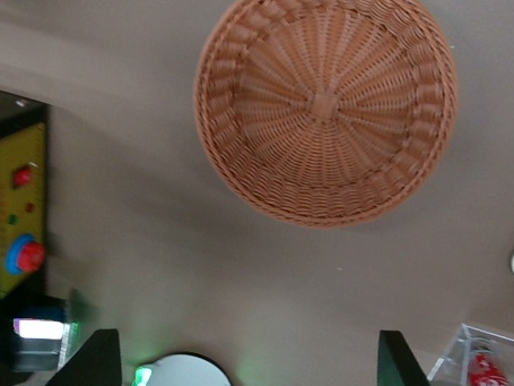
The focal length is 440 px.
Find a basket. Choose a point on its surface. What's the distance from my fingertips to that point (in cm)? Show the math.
Where the fingertips would meet: at (252, 336), depth ~ 16.3 cm
Basket: at (325, 87), depth ~ 52.9 cm
Forward = object depth - fingertip depth = 52.9 - 16.3 = 36.6 cm
Right of the fingertips ~ 6.1 cm
Down from the fingertips ~ -18.3 cm
Distance = sqrt(forward**2 + right**2 + down**2) = sqrt(36.6**2 + 6.1**2 + (-18.3)**2) = 41.4 cm
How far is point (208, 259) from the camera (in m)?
0.66
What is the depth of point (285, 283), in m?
0.66
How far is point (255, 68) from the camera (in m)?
0.53
